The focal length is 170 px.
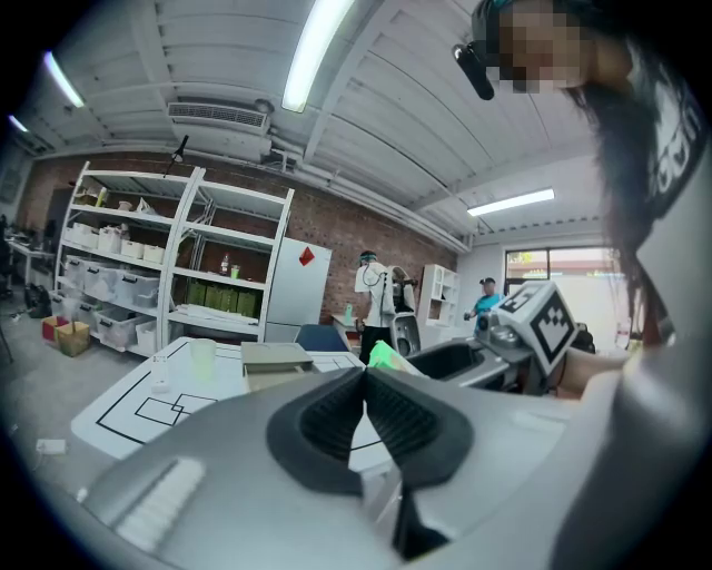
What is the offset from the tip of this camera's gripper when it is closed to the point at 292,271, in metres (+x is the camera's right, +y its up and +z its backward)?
(-0.664, 0.181, -1.464)

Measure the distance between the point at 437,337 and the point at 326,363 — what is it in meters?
2.462

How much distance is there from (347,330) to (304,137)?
247.6 centimetres

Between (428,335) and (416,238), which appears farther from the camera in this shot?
(416,238)

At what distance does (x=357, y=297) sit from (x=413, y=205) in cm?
189.6

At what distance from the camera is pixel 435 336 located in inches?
103.05

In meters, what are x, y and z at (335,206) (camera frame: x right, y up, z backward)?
(-0.355, 1.171, -2.379)

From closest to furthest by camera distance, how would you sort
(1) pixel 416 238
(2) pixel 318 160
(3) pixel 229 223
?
1. (3) pixel 229 223
2. (2) pixel 318 160
3. (1) pixel 416 238

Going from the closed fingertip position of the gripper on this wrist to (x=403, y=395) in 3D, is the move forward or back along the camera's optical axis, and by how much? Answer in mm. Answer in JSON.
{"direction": "back", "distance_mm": 38}

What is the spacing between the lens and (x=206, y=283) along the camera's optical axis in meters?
1.419

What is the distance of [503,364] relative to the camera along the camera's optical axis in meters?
0.120

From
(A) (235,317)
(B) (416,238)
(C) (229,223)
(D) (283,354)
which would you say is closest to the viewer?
(D) (283,354)

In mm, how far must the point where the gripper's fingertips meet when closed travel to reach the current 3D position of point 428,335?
3005

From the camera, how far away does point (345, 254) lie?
2485mm

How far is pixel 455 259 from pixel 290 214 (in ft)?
12.212

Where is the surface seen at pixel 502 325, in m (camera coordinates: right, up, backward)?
(0.168, -0.049, -0.159)

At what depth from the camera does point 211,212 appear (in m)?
1.575

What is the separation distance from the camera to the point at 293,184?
81.88 inches

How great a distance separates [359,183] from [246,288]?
227.1 cm

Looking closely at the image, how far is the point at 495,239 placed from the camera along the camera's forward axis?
2.899 meters

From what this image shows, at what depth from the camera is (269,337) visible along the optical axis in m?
1.493

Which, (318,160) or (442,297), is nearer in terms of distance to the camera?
(318,160)

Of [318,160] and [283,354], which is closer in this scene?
[283,354]

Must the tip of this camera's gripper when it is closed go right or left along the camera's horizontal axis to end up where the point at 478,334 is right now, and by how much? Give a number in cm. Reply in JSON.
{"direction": "right", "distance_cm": 15.1}

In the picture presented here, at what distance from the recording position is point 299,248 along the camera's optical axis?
5.230 ft

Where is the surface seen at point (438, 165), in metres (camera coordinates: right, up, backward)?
(1.028, 1.533, -1.774)

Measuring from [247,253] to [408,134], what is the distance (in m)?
2.349
